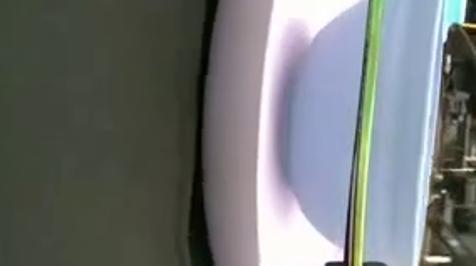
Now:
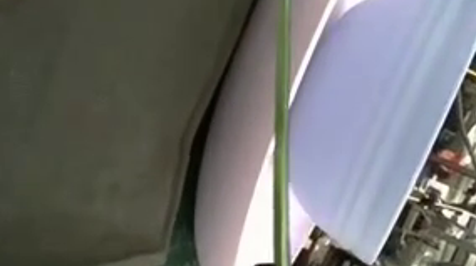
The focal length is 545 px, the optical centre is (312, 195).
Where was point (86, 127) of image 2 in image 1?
[73, 261]
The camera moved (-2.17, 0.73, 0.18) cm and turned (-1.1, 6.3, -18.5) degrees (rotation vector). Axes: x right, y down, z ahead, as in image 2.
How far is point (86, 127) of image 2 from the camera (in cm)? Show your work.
Same point in image 1: (73, 261)
Lens distortion: small
Without the rotation = (73, 261) rotated by (1.1, -6.3, 18.5) degrees = (-9, 160)
Shift in x = -9 - 86 = -95 px
Pixels from centre = -9 - 312 = -321 px
Depth = (focal length × move right - pixels from centre × move ahead) / shift = (545 × (-2.17) - (-321) × 0.18) / (-95) = (-1182.65 - (-57.78)) / (-95) = -1124.87 / (-95) = 11.8 cm
